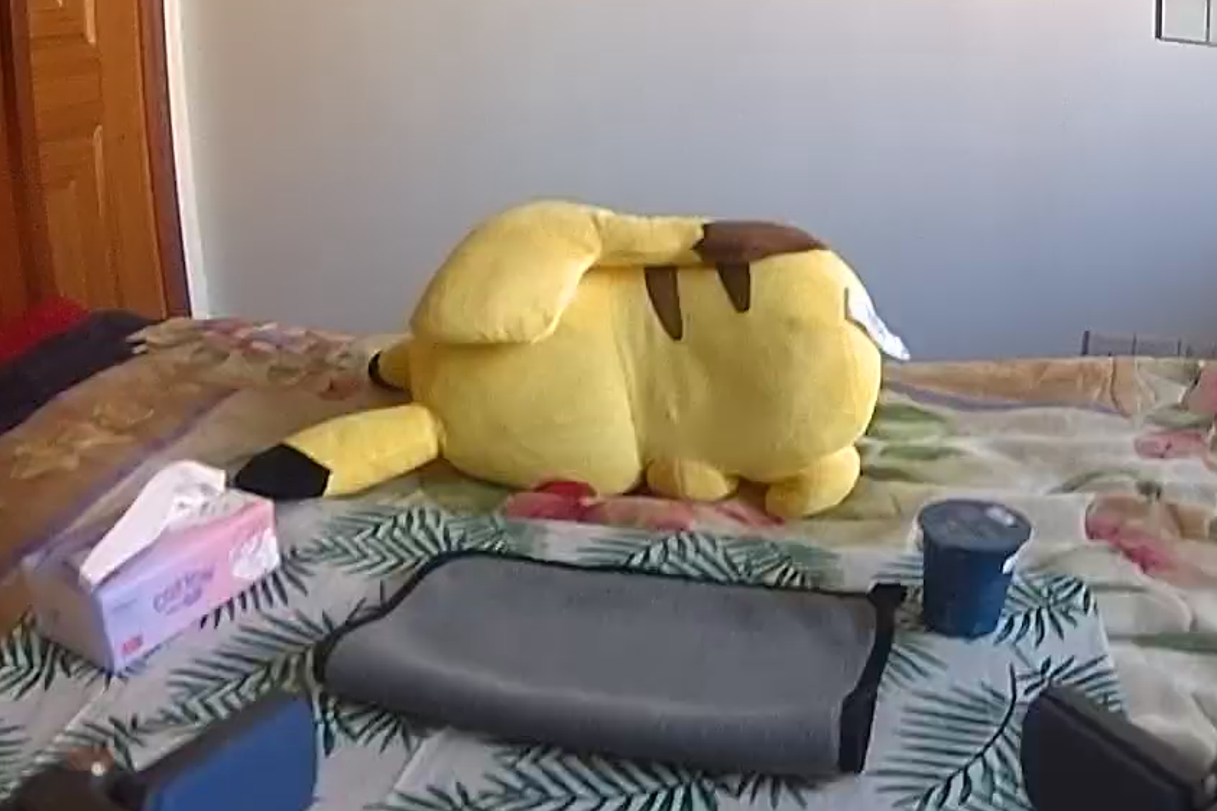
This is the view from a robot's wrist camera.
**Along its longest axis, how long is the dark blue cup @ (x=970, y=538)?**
~0.081 metres

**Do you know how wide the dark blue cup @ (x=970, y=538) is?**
~0.053 metres

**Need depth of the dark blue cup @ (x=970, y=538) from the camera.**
~0.601 metres

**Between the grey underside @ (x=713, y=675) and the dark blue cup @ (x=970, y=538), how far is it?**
~0.170 metres

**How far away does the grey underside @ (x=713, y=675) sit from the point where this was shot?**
~0.562 metres

